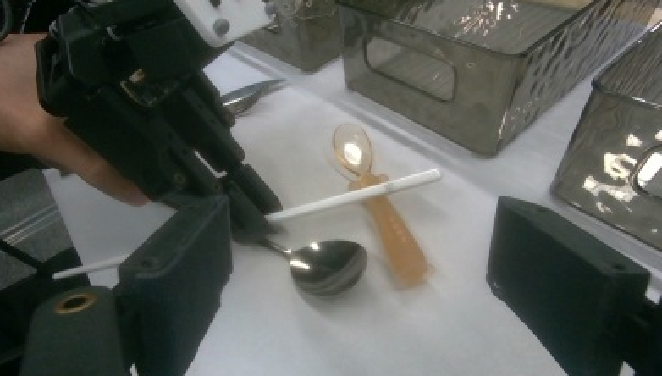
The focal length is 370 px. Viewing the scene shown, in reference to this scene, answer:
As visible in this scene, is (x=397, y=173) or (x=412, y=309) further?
(x=397, y=173)

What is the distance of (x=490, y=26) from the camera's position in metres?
0.385

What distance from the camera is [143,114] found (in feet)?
0.546

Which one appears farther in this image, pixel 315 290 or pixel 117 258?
pixel 117 258

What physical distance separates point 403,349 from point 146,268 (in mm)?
144

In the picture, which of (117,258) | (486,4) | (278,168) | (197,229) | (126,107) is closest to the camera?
(197,229)

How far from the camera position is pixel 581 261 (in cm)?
6.9

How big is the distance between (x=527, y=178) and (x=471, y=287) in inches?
3.63

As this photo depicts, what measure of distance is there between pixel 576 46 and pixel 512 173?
0.320 feet

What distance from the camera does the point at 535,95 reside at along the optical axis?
246 millimetres

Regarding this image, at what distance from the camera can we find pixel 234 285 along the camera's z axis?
0.687 ft

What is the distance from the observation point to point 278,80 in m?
0.349

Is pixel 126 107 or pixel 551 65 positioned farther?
pixel 551 65

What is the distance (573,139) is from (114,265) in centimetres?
27.8

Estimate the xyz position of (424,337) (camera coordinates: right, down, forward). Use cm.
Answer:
(4.5, 7.3, 17.8)

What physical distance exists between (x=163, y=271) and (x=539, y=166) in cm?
24.9

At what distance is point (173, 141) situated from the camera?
0.176 meters

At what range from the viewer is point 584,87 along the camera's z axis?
0.981 ft

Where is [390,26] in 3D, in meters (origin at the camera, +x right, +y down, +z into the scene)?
(0.040, -0.110, 0.252)

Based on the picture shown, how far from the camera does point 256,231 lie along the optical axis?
8.32 inches

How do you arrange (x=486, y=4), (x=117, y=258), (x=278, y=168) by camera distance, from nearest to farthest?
(x=117, y=258) → (x=278, y=168) → (x=486, y=4)

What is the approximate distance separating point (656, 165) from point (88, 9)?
0.829ft

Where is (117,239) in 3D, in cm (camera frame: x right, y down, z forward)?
(-14.3, 3.5, 24.3)
